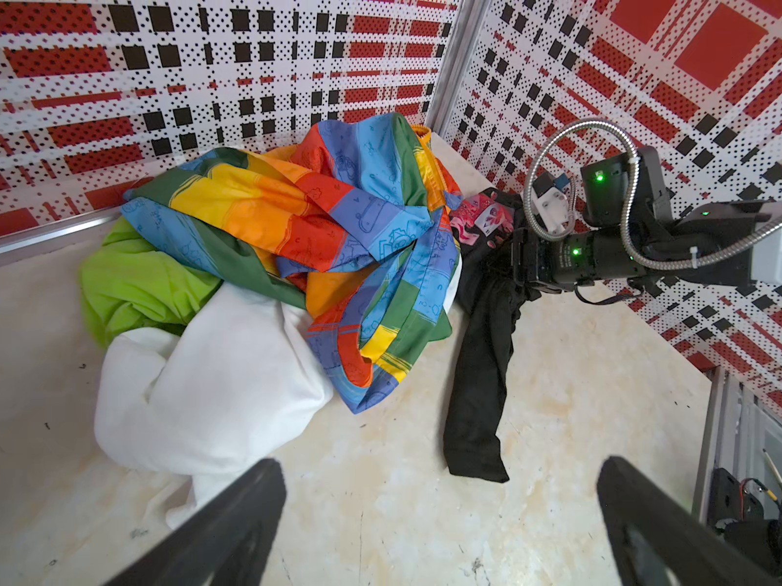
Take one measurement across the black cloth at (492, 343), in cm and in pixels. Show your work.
Physical size ~ 30.0 cm
Endpoints: (487, 479), (497, 228)
Apparent size = sqrt((497 - 487)**2 + (479 - 228)**2) = 251 px
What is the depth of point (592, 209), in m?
0.353
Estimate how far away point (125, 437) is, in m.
0.233
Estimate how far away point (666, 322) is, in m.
0.639
